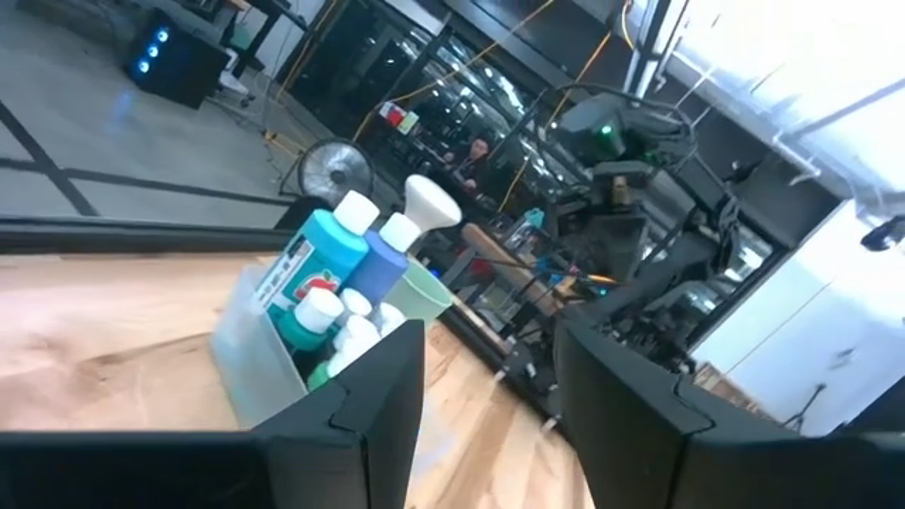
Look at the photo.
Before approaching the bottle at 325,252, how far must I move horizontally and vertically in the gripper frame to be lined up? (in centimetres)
10.2 cm left, 5.1 cm down
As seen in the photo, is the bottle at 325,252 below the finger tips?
no
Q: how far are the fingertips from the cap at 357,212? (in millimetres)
243 mm
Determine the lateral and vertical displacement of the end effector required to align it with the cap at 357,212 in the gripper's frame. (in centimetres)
8.2 cm left, 2.7 cm down
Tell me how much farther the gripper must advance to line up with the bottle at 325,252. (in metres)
0.209 m
